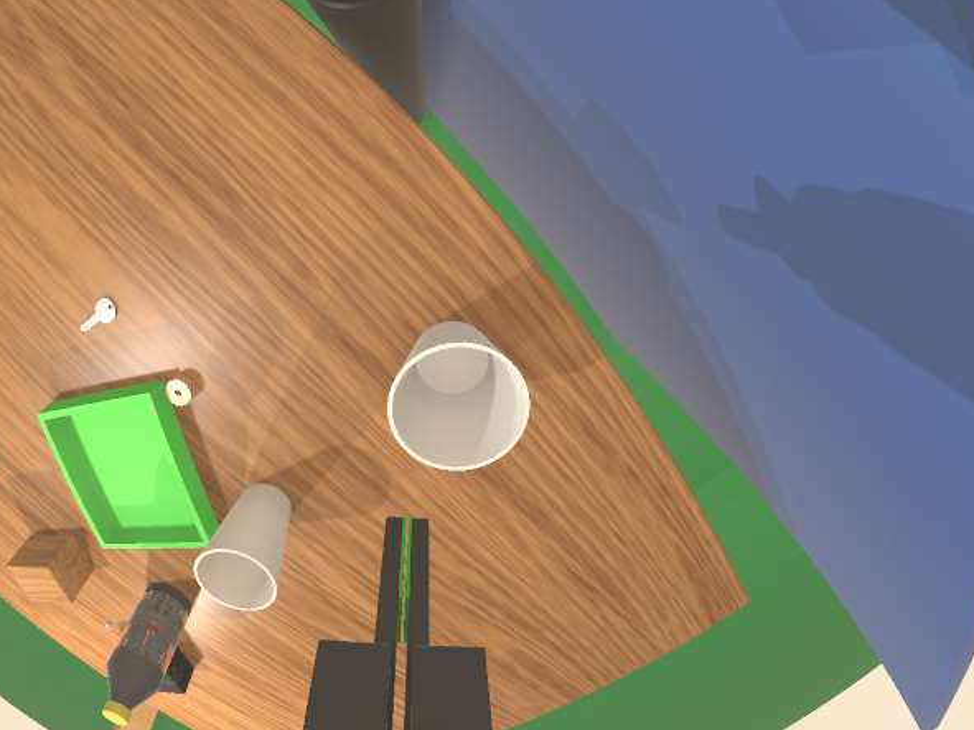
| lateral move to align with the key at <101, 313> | Left by 27.6 centimeters. |
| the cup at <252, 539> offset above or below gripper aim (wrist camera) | Down by 16.4 centimeters. |
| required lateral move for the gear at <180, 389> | Left. |
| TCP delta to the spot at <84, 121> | Left by 27.1 centimeters, up by 17.5 centimeters, forward by 26.6 centimeters. |
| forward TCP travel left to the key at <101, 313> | 25.9 centimeters. |
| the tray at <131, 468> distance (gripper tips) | 41.6 centimeters. |
